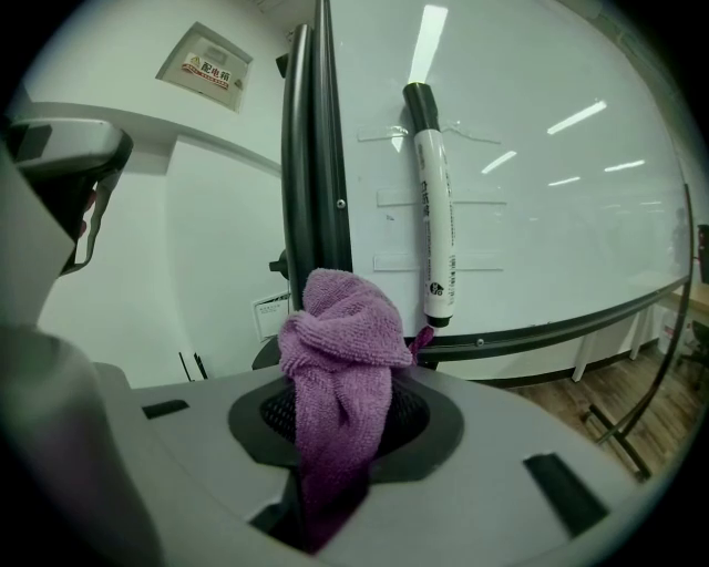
> From the camera, how far is the spot at pixel (x=209, y=246)?
A: 35.0 centimetres
B: 59.1 centimetres
B
> Now find how far the spot at pixel (x=226, y=151) is from the purple cloth at (x=339, y=343).
A: 101.2 centimetres
B: 343.1 centimetres
C: 186.4 centimetres
A
> Next: depth of the spot at pixel (x=271, y=254) minus depth of the purple cloth at (x=339, y=343).
A: 86.6 centimetres
B: 147.3 centimetres
A
> Estimate the distance that separates the spot at pixel (x=211, y=354) and the spot at pixel (x=315, y=341).
A: 327.1 centimetres
B: 83.9 centimetres
C: 165.7 centimetres
B
> Distance between the spot at pixel (x=209, y=246) and the spot at pixel (x=209, y=188) please
A: 38.1 centimetres
B: 25.8 centimetres
C: 17.5 centimetres
D: 11.9 centimetres
B
> Depth check: which is nearer the camera, the spot at pixel (x=300, y=359) or the spot at pixel (x=211, y=354)?
A: the spot at pixel (x=211, y=354)
B: the spot at pixel (x=300, y=359)
B
> Of the two, the spot at pixel (x=209, y=188) and the spot at pixel (x=315, y=341), which is closest to the camera?
A: the spot at pixel (x=209, y=188)
B: the spot at pixel (x=315, y=341)
B
